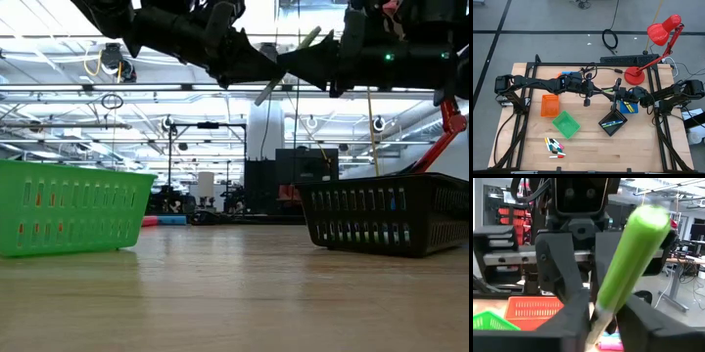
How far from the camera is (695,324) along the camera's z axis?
2278mm

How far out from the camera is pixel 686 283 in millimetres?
3906

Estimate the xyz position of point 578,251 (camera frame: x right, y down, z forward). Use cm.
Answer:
(-1.0, -1.3, 17.4)

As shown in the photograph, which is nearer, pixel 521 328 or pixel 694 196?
pixel 521 328

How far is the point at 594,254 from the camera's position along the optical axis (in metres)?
0.148

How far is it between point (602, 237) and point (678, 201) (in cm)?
568.9

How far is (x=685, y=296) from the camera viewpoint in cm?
314.4

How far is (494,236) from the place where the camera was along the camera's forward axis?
0.148 meters

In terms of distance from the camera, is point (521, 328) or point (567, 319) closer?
point (567, 319)

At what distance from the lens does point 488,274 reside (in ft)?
0.536

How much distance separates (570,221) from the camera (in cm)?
17.1

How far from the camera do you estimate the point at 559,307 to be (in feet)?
1.623

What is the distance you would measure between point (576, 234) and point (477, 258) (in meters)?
0.089

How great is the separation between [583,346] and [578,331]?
0.055 feet

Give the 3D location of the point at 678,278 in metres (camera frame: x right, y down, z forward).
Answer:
(1.362, 0.207, 2.809)

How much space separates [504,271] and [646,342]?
0.485 ft

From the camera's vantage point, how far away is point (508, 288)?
1.945 feet

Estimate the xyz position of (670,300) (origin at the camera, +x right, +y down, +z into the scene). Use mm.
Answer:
(1249, 551, 2824)

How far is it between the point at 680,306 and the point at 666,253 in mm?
2845

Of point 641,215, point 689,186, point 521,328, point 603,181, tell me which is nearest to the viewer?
point 641,215

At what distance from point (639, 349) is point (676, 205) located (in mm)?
5769

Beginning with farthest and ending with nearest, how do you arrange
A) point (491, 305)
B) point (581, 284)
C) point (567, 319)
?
1. point (491, 305)
2. point (581, 284)
3. point (567, 319)

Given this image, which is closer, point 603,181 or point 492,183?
point 603,181
